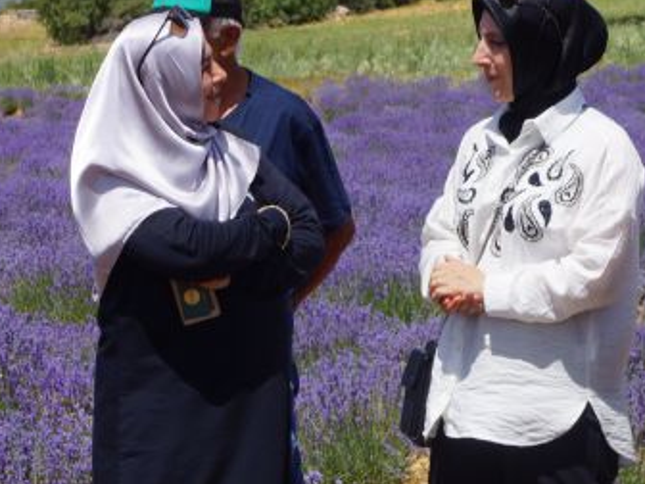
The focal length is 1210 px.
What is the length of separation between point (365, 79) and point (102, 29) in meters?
54.6

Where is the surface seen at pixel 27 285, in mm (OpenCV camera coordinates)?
(-1422, 209, 6042)

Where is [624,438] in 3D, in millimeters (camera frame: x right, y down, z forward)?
(615, 402, 2426)

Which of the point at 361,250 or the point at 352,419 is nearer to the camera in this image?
the point at 352,419

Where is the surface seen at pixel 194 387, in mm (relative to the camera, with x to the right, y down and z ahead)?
(-246, 281, 2385)

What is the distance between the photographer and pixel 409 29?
37.8 m

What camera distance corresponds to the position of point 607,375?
7.93 feet

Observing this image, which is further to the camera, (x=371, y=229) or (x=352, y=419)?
(x=371, y=229)

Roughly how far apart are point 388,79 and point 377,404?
1347cm

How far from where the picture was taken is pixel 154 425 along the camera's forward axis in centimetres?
237

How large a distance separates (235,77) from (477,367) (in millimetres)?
1037

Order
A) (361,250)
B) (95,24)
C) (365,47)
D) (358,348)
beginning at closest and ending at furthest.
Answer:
(358,348) → (361,250) → (365,47) → (95,24)

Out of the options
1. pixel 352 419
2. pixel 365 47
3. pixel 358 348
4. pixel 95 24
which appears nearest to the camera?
pixel 352 419

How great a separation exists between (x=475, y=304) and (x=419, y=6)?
6454 cm

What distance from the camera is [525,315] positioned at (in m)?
2.34

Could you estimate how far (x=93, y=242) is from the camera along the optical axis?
230 cm

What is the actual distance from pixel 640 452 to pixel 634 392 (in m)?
0.31

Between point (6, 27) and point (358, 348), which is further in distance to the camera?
point (6, 27)

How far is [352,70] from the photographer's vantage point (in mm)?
20259

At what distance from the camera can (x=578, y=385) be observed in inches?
94.0

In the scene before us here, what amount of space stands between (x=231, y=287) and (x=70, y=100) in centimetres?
1451

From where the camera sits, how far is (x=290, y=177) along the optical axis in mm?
2985

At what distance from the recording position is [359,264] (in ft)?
19.6
